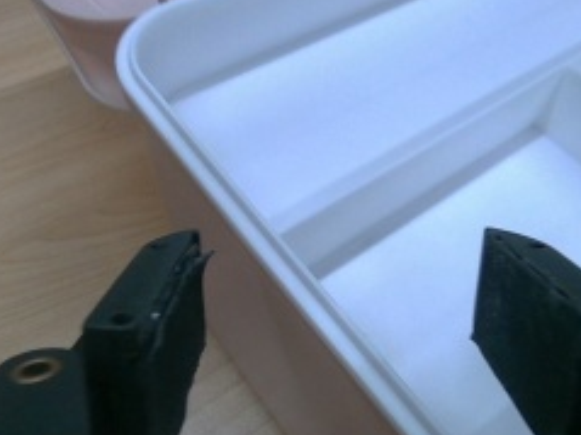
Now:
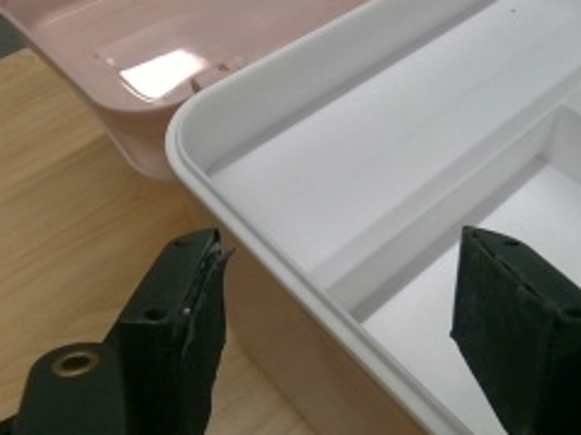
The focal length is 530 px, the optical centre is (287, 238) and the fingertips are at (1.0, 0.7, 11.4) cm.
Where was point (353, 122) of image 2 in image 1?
[338, 67]
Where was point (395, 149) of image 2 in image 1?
[380, 101]
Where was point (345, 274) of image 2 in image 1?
[304, 223]
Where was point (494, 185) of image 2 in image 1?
[482, 151]
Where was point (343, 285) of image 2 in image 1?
[303, 237]
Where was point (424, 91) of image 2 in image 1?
[419, 43]
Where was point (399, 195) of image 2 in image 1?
[379, 150]
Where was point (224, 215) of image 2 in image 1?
[180, 147]
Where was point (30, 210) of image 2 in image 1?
out of view
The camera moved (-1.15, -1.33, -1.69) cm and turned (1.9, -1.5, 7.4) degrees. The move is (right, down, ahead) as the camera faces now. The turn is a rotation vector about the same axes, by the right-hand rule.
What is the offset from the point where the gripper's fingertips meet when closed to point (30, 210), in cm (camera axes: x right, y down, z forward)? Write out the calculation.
In image 1: out of view, so can't triangulate
Depth ≈ 31.1 cm
Right of the camera = (x − centre x) × depth / focal length = (30 − 287) × 31.1 / 530 = -15.1 cm
Down from the camera = (y − centre y) × depth / focal length = (210 − 238) × 31.1 / 530 = -1.6 cm
From the fingertips = (right, down, depth) − fingertips = (-15.1, -1.6, 31.1) − (1.0, 0.7, 11.4) = (-16.1, -2.3, 19.7) cm
Would closing now pinch that exact spot? no
